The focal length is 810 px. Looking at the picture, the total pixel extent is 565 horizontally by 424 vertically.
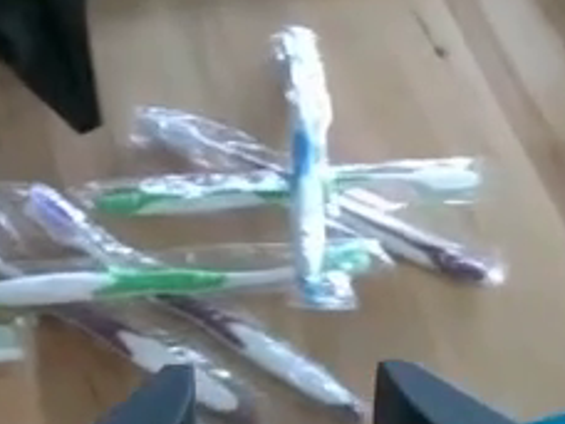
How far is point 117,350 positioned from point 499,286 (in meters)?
0.182

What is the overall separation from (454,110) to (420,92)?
0.070ft

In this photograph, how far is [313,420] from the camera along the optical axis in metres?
0.339

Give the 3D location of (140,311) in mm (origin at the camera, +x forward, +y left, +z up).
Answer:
(355, 64, -45)

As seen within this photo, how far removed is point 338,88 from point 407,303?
0.445ft

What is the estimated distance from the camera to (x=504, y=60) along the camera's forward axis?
47.4 cm

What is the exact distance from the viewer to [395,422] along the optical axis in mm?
95

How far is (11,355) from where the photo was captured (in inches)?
13.26

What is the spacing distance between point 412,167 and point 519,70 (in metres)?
0.121

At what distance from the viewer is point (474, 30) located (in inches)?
19.10

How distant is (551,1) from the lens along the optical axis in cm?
50.6

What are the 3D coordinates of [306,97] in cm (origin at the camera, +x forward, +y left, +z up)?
(41.4, -1.1, 5.8)

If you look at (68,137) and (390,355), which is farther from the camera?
(68,137)

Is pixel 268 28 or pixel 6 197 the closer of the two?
pixel 6 197

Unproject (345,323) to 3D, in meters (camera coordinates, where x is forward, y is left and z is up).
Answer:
(0.369, -0.028, -0.051)

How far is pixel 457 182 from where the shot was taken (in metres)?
0.393

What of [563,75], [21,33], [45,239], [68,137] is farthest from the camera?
[563,75]

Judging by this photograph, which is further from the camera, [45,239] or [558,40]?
[558,40]

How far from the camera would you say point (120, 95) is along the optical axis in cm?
43.4

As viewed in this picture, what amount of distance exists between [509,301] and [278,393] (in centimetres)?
12.1

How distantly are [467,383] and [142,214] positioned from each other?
0.553 ft

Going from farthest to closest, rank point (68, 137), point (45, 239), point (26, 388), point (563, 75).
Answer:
point (563, 75), point (68, 137), point (45, 239), point (26, 388)

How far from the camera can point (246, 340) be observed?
0.351 meters
